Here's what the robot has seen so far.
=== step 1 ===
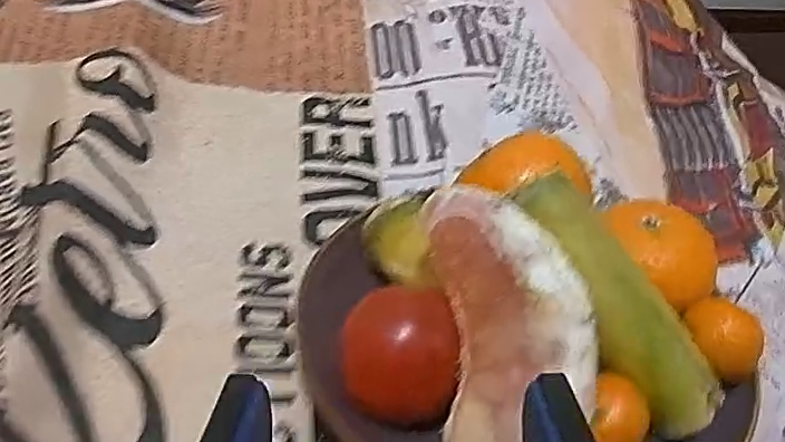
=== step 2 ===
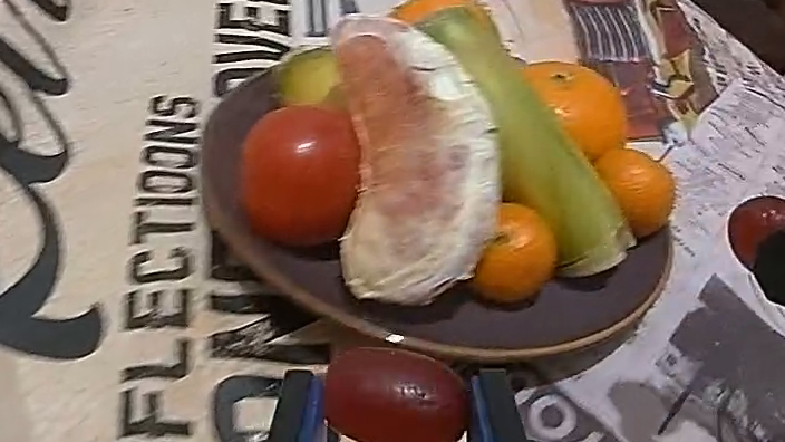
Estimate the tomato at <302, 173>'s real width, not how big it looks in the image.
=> Looks like 3.9 cm.
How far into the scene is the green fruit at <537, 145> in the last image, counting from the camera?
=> I'd say 23.9 cm.
